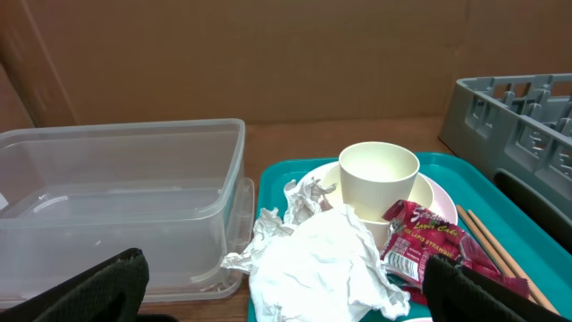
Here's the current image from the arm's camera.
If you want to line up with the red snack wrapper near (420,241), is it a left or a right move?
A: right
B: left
A

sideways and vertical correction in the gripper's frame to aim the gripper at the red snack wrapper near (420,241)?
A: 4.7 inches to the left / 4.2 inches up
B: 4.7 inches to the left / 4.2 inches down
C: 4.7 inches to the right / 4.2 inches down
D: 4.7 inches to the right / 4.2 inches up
C

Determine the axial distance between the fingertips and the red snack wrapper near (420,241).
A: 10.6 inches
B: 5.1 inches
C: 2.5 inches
B

